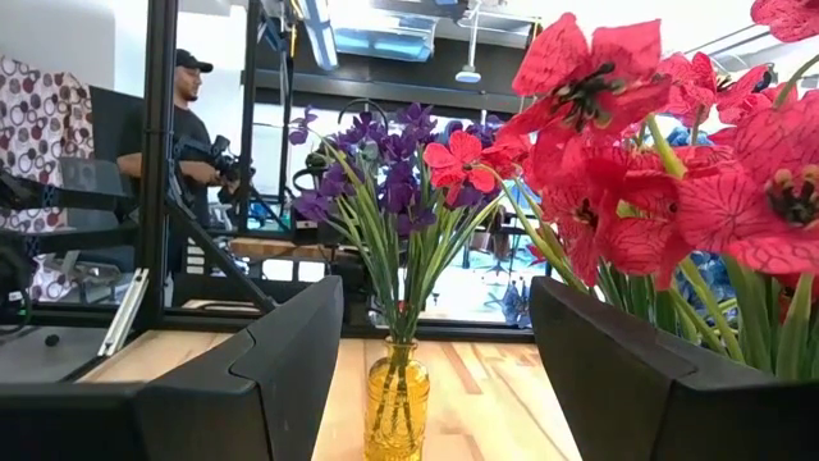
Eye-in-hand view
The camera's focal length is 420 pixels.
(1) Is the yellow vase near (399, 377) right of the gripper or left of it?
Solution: Left.
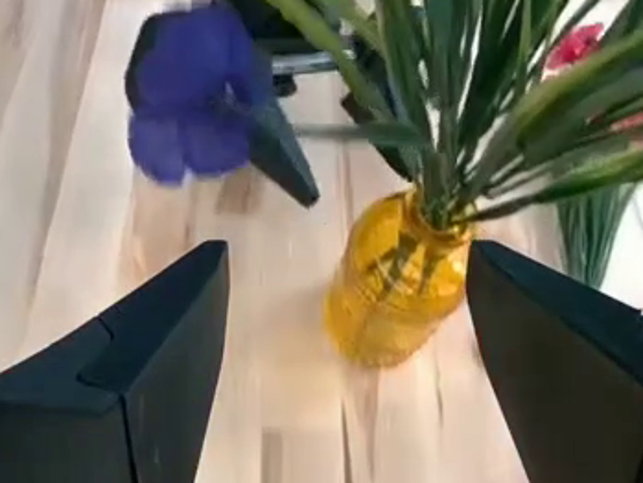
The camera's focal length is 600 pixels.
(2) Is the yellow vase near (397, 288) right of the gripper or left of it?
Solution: Right.
